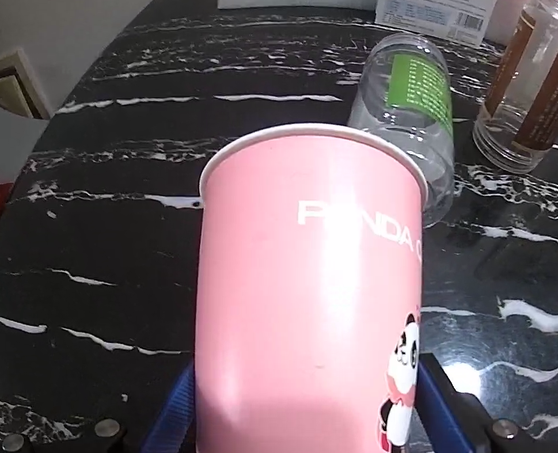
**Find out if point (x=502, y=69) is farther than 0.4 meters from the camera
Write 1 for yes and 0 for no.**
0

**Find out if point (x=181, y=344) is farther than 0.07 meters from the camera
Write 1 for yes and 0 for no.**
1

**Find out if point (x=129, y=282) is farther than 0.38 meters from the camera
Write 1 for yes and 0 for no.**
0

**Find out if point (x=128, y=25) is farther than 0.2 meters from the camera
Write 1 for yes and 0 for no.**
1

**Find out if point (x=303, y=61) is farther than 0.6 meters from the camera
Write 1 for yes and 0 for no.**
0

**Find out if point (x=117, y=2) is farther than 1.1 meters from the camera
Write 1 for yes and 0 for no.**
0

